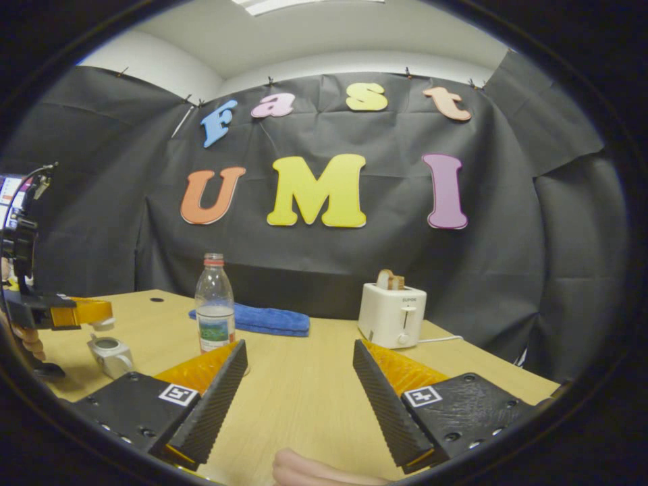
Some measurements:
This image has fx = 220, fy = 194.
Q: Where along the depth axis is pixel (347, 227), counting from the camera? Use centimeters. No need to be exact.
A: Roughly 68 cm.
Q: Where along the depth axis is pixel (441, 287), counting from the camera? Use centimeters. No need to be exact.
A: Roughly 61 cm.
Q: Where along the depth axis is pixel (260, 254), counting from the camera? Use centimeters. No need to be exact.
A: Roughly 72 cm.
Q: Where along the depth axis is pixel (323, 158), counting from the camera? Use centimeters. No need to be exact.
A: Roughly 74 cm.
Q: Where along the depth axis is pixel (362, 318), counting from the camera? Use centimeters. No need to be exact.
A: Roughly 58 cm.
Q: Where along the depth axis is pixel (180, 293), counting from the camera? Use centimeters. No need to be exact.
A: Roughly 79 cm.
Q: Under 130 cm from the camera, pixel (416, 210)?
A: Yes.
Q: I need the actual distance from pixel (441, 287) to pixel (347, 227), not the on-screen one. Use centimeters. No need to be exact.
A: Roughly 38 cm.
